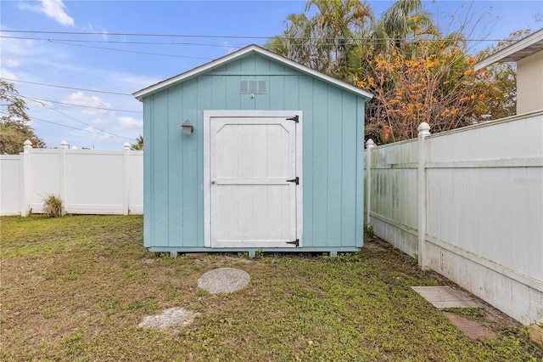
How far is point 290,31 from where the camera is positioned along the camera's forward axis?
34.7ft

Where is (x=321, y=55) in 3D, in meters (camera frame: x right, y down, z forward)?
(1.86, -4.62, 9.86)

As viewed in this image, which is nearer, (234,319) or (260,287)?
(234,319)

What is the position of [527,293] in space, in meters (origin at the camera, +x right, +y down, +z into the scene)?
(1.97, 0.86, 2.06)

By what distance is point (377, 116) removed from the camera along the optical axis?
8.12 m

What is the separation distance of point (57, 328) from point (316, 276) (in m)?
2.54

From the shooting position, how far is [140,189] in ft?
24.3

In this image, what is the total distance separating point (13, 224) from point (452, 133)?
8.76 metres

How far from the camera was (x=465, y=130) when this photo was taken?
2.78 metres

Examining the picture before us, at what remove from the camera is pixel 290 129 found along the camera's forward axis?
3861 mm

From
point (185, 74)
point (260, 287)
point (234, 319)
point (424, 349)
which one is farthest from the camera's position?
point (185, 74)

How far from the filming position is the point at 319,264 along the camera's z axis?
3656mm

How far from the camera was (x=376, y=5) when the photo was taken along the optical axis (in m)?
9.06

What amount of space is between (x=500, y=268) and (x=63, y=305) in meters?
4.03

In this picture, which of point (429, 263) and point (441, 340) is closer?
point (441, 340)

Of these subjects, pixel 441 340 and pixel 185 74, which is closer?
pixel 441 340

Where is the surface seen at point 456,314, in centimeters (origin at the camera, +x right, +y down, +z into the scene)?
(165, 119, 238)

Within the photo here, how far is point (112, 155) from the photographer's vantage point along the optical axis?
7.27m

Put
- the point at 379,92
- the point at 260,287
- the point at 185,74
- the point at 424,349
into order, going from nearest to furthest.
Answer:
the point at 424,349
the point at 260,287
the point at 185,74
the point at 379,92

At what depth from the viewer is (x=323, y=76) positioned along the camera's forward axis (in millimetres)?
3770

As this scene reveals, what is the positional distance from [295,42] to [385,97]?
14.5 ft

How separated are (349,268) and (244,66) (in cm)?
317

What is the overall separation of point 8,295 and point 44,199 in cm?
550
